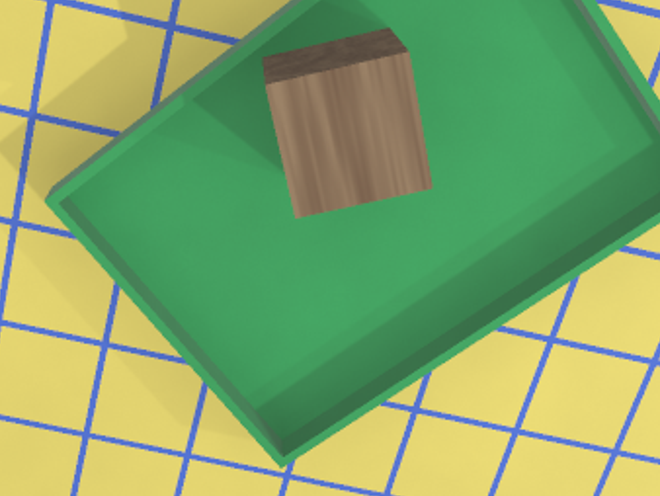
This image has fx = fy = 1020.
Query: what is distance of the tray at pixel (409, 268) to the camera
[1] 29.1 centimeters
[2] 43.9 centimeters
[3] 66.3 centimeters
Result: [1]
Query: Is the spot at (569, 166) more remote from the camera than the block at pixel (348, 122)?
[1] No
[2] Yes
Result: [2]
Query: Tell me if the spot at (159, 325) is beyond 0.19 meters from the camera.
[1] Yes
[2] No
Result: [1]
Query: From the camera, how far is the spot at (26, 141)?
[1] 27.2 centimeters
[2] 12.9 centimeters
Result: [1]
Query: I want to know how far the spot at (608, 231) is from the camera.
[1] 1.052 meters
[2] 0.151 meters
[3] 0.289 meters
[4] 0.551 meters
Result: [3]
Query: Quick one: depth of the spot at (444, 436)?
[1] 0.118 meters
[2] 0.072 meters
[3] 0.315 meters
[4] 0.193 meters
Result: [3]
